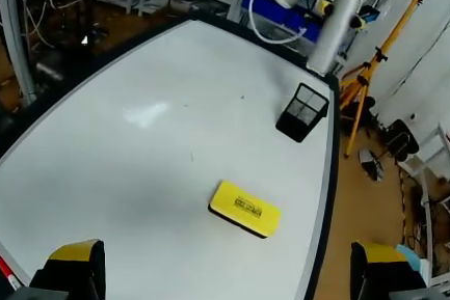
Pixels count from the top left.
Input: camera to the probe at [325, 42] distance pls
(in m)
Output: Close to 0.347m.
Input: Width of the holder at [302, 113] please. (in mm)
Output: Best guess: 73mm.
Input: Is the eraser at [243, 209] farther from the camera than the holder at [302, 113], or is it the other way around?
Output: The holder lies farther out.
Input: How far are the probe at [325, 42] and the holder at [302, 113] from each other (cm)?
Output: Roughly 15.7cm.
